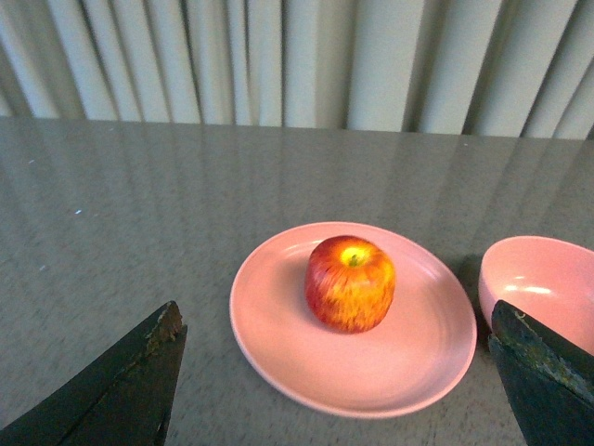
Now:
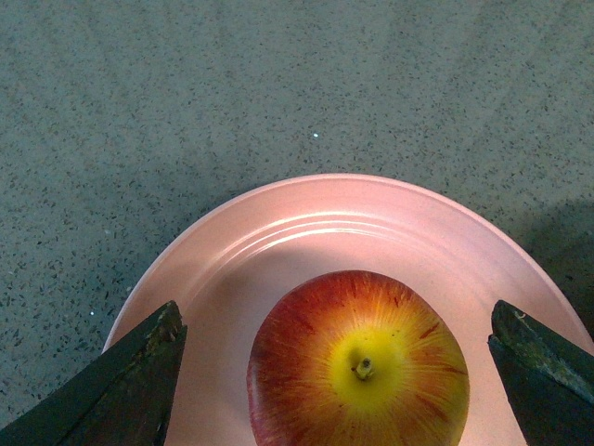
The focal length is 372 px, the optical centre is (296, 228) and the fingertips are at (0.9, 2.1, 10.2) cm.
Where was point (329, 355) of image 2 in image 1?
[341, 253]
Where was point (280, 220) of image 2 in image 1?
[315, 238]
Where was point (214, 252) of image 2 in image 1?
[282, 249]
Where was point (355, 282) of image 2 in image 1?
[351, 237]
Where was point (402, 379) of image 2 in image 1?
[367, 261]
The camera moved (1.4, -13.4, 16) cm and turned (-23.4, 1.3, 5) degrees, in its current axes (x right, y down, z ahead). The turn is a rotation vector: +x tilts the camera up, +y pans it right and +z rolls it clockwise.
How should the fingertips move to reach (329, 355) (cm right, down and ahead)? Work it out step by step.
Match in image 1: (341, 253)
Lens distortion: small
With the camera's turn undone = (341, 253) rotated by (23.4, -1.3, -5) degrees = (330, 92)
Parallax in y = 92 - 355 = -263 px
Pixels from centre = 92 - 228 = -136 px
Depth = (focal length × move down - pixels from centre × move ahead) / parallax = (372 × (-13.4) - (-136) × 16) / (-263) = (-4984.8 - (-2176)) / (-263) = -2808.8 / (-263) = 10.7 cm
Right of the camera = (x - centre x) × depth / focal length = (329 - 296) × 10.7 / 372 = 0.9 cm
Down from the camera = (y - centre y) × depth / focal length = (355 - 228) × 10.7 / 372 = 3.7 cm
From the fingertips = (right, down, depth) - fingertips = (0.9, 3.7, 10.7) - (0.9, 2.1, 10.2) = (0.0, 1.6, 0.5) cm
If I closed now, would that point be between the fingertips? maybe
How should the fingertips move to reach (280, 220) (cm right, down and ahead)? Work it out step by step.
Match in image 1: (315, 238)
Lens distortion: small
With the camera's turn undone = (315, 238) rotated by (23.4, -1.3, -5) degrees = (301, 78)
Parallax in y = 78 - 220 = -142 px
Pixels from centre = 78 - 228 = -150 px
Depth = (focal length × move down - pixels from centre × move ahead) / parallax = (372 × (-13.4) - (-150) × 16) / (-142) = (-4984.8 - (-2400)) / (-142) = -2584.8 / (-142) = 18.2 cm
Right of the camera = (x - centre x) × depth / focal length = (280 - 296) × 18.2 / 372 = -0.8 cm
Down from the camera = (y - centre y) × depth / focal length = (220 - 228) × 18.2 / 372 = -0.4 cm
From the fingertips = (right, down, depth) - fingertips = (-0.8, -0.4, 18.2) - (0.9, 2.1, 10.2) = (-1.7, -2.5, 8.0) cm
If I closed now, would that point be between the fingertips? no
